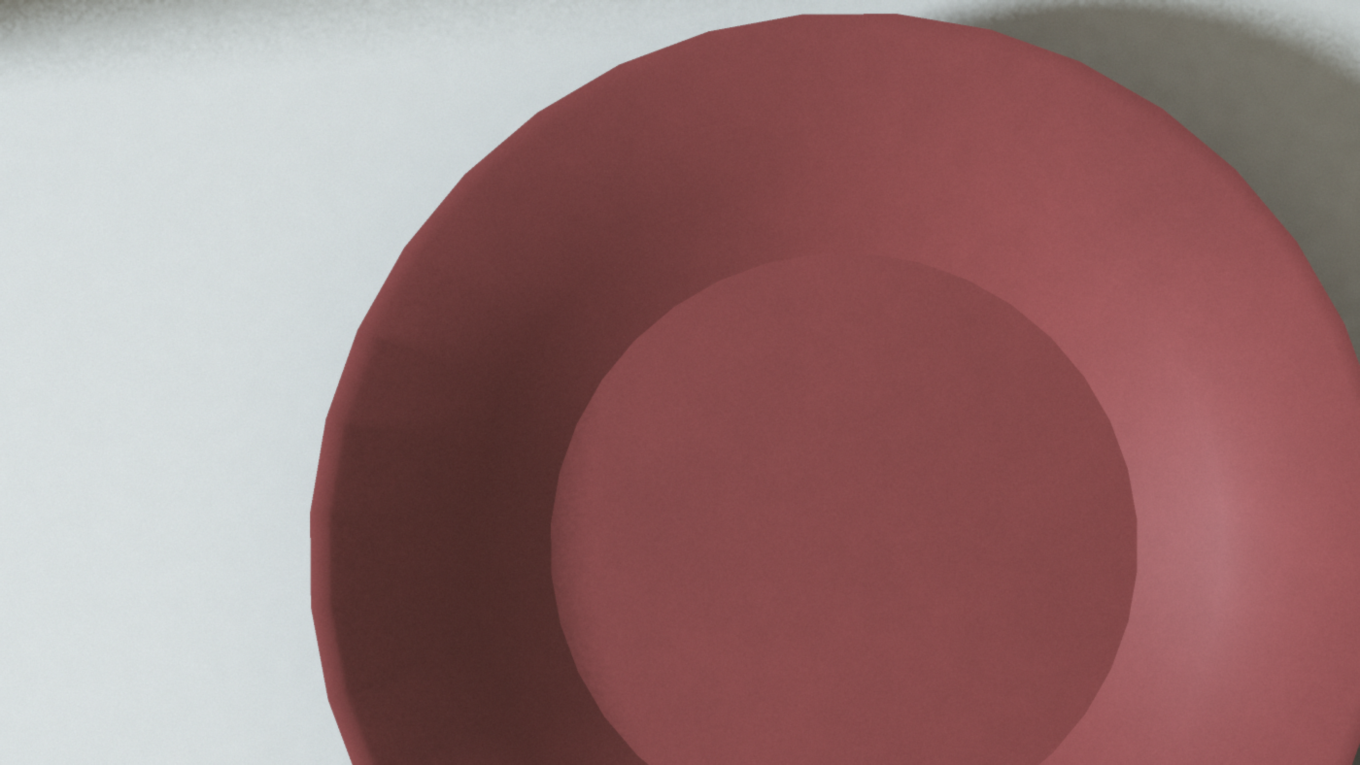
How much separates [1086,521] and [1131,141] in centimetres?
6.8

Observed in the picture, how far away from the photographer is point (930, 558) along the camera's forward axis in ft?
1.361

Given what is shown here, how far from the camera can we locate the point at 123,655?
1.375 feet

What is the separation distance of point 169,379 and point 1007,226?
150 millimetres

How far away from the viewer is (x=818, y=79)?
0.399 m

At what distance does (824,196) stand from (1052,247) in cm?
4.1

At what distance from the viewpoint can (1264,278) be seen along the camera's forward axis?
0.397 m

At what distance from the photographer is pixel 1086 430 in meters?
0.415

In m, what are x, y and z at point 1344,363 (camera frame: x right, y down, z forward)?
(0.112, -0.003, 0.395)

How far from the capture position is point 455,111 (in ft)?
1.371

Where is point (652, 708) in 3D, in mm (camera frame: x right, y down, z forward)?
(-5, 57, 415)

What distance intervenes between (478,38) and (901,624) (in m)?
0.128

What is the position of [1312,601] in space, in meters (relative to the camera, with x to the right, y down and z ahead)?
(0.108, 0.037, 0.401)

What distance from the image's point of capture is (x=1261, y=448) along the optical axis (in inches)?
15.91

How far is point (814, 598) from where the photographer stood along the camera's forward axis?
415 mm

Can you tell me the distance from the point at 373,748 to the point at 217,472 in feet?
0.194

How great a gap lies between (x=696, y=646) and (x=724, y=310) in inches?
2.34

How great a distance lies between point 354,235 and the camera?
41.8 cm
